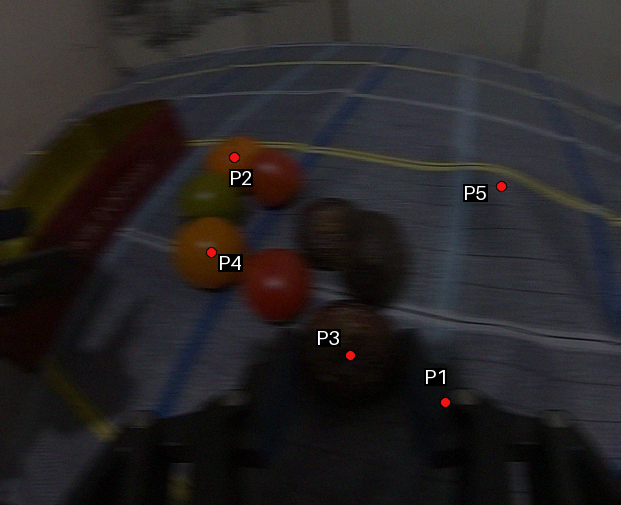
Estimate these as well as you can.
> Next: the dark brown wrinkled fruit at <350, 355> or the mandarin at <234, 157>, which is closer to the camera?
dark brown wrinkled fruit
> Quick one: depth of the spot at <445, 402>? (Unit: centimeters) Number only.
7.2
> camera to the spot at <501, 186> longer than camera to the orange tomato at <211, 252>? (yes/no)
Yes
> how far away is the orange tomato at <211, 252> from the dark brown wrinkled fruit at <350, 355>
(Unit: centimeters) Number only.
7.7
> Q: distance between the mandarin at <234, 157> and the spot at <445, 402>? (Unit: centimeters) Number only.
17.1
